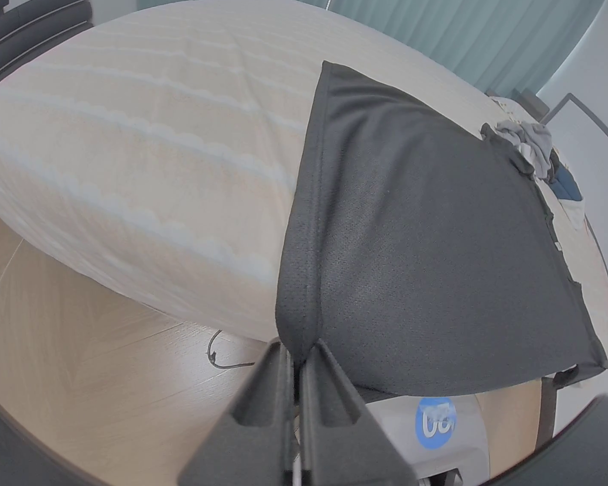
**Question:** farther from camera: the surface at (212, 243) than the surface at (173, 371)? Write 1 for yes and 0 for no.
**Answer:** 0

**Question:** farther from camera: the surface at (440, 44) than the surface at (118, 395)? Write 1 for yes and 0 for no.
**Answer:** 1

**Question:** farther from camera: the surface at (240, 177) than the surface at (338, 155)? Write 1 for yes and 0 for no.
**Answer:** 0

